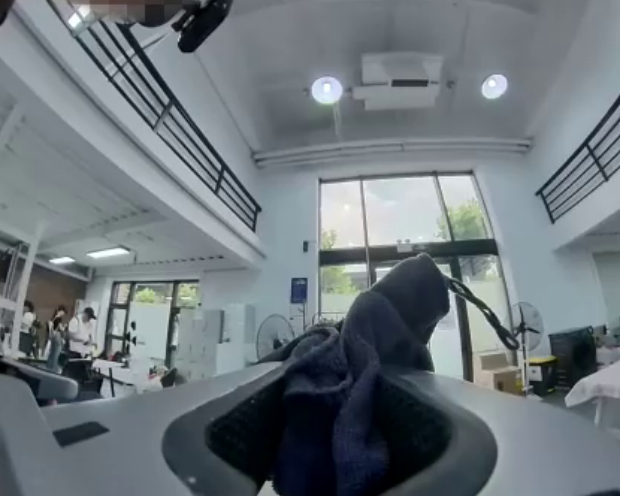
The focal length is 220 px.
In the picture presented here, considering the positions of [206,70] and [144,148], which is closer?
[144,148]

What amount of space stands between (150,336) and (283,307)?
3.480m

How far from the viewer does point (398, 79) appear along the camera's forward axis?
2879mm

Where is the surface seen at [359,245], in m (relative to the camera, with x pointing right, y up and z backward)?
(0.937, 0.045, -4.220)

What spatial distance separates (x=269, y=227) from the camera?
4534mm

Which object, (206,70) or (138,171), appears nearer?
(138,171)

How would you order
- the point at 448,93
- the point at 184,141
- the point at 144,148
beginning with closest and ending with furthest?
the point at 144,148, the point at 184,141, the point at 448,93

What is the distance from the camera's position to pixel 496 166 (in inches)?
153.53

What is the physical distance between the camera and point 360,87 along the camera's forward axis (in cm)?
348.2

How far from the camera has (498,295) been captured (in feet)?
10.736

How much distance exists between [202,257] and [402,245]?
400.3cm

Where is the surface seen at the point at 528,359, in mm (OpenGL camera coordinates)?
(3155, -1635, -2215)

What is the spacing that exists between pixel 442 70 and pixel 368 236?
12.379 feet

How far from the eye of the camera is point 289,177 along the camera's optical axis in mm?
4965

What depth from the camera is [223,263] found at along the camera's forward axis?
14.435ft

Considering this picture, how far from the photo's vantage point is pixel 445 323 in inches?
132.64

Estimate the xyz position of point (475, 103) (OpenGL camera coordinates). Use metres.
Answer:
(3.669, 3.324, -3.823)

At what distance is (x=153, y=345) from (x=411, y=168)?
7039 mm

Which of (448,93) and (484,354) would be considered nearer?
(484,354)

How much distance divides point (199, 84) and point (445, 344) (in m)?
5.768

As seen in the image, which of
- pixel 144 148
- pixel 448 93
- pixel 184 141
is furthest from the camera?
pixel 448 93

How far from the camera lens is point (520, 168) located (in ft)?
12.231

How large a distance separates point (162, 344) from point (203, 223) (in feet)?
11.793
